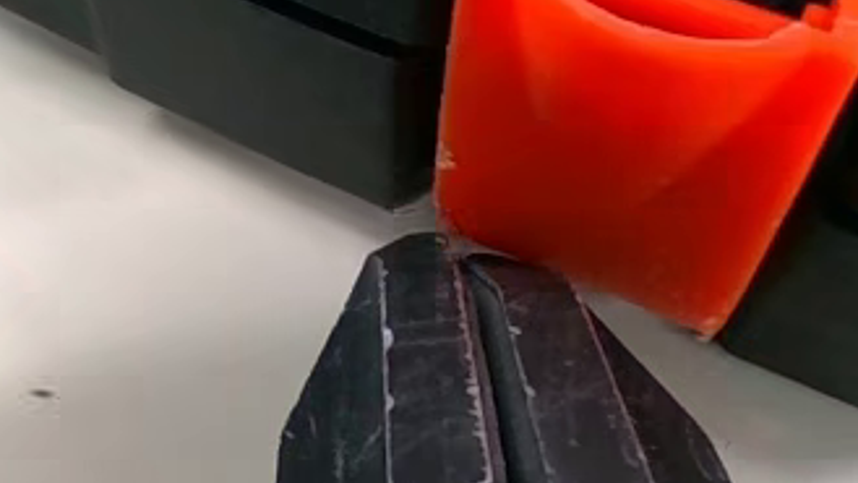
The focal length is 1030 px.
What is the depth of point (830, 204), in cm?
8.1
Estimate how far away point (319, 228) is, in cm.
10.9
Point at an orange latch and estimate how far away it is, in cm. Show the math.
Location: (655, 129)
Edges: (449, 47), (816, 157)
Span in pixels = sqrt((816 - 449)^2 + (157 - 47)^2) = 383 px
Real span: about 2.6 cm
Distance from the camera = focal length * real span / span in pixels = 1030 * 2.6 / 383 = 7.0 cm
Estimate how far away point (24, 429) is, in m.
0.096
